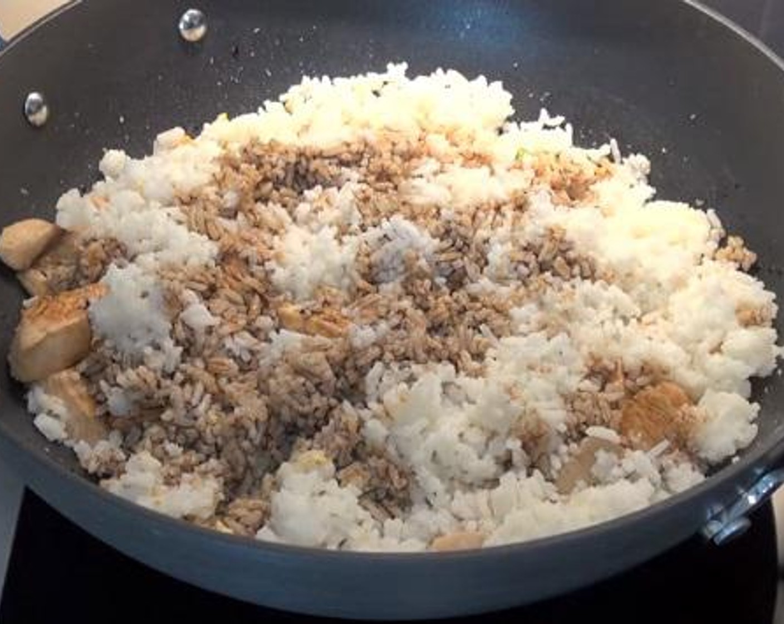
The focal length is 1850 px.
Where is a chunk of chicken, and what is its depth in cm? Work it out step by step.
Pixel: (53, 334)
Endpoints: (15, 378), (96, 284)
Span in the image = sqrt((96 - 15)^2 + (378 - 284)^2) = 124 px
Actual span ≈ 3.9 cm
Distance = focal length * actual span / span in the image = 1850 * 3.9 / 124 = 58.2 cm
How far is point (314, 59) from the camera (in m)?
0.702
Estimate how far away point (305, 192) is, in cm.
65.1
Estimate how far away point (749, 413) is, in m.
0.574
